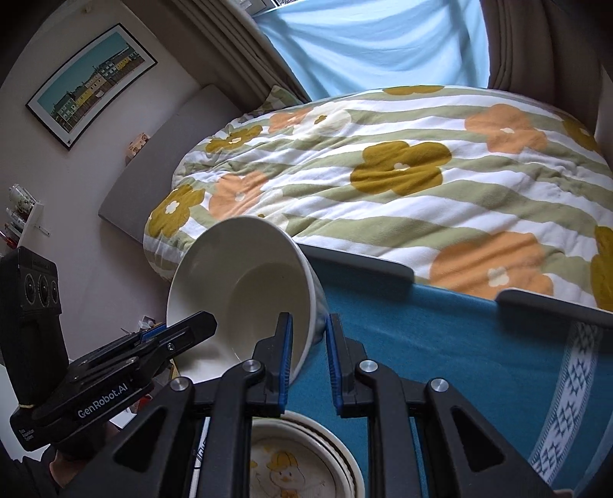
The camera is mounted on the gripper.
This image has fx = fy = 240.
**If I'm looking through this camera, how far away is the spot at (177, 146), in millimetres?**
1023 mm.

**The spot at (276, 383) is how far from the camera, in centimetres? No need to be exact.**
7 cm.

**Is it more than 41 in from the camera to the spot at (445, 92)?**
Nope.

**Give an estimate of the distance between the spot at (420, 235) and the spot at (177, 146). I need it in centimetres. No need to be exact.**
124 cm.

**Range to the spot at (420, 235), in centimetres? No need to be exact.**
44 cm.

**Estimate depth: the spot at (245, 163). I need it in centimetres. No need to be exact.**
88 cm.

